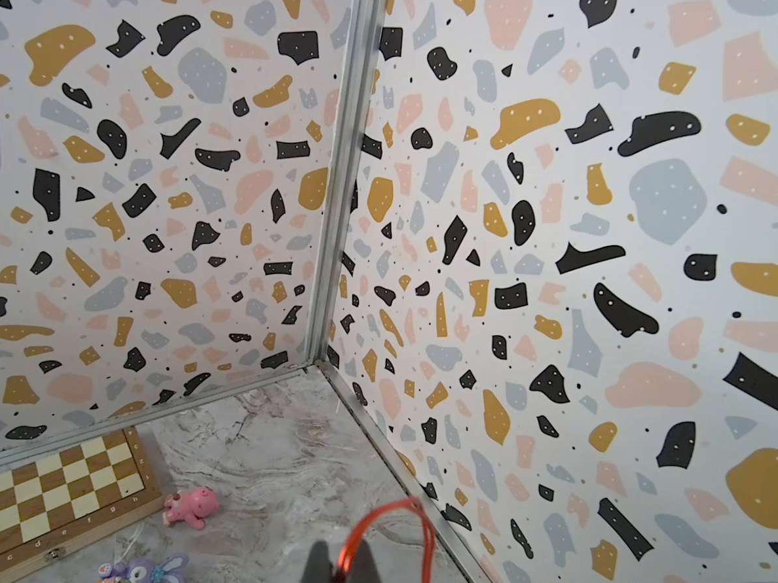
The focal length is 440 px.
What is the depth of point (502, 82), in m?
0.45
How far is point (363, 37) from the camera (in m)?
0.57
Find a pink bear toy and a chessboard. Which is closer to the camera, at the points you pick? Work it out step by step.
Pink bear toy: pixel (190, 507), depth ≈ 55.5 cm
Chessboard: pixel (2, 526), depth ≈ 49.6 cm
Depths: 49.6 < 55.5
Answer: chessboard
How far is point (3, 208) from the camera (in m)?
0.51
